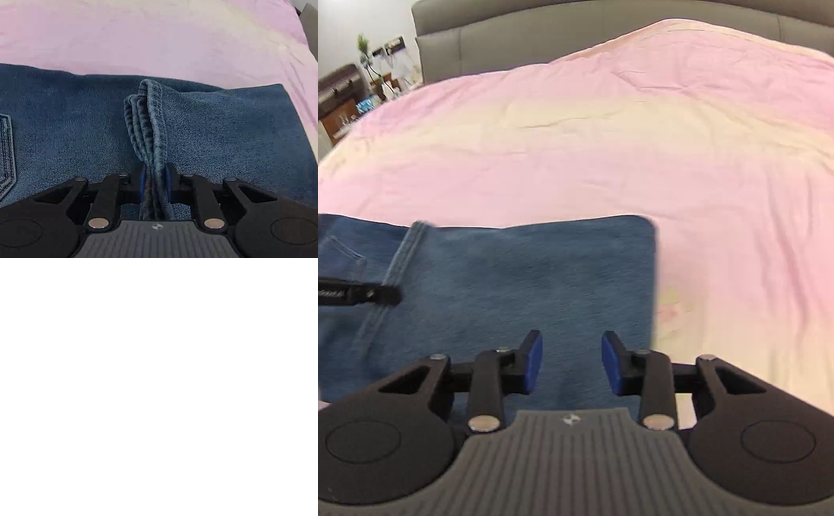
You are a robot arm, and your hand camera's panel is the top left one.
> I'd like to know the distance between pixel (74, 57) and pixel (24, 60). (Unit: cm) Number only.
7.3
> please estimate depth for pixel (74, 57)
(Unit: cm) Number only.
23.7
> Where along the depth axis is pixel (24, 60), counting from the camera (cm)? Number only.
20.6
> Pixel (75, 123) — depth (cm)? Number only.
18.4
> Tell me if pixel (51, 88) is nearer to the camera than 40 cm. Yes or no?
Yes
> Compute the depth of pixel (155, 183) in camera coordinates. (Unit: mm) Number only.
138
